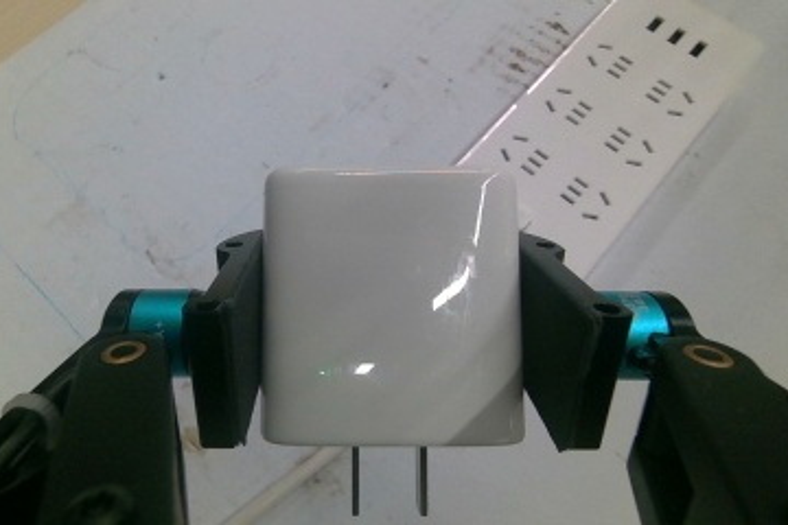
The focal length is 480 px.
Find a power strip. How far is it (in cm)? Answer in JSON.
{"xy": [592, 138], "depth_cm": 25.7}
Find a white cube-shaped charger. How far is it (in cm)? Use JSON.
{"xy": [395, 331], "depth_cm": 8.8}
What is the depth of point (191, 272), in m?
0.270
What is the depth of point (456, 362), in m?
0.087
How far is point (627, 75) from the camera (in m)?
0.269
